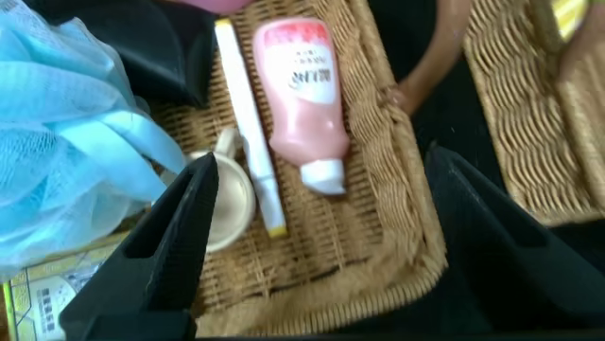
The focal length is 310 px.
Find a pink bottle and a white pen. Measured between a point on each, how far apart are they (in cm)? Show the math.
Pink bottle: at (301, 90), depth ≈ 19.0 cm
White pen: at (248, 123), depth ≈ 20.5 cm
Offset across the image ≈ 4.0 cm
Depth offset = 20.5 − 19.0 = 1.5 cm
Total distance = √(offset across the image² + depth offset²) = √(4.0² + 1.5²) = 4.3 cm
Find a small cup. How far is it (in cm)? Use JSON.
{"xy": [227, 193], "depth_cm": 18.0}
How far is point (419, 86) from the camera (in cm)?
14.7
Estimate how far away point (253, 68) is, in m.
0.220
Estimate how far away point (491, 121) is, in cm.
23.1
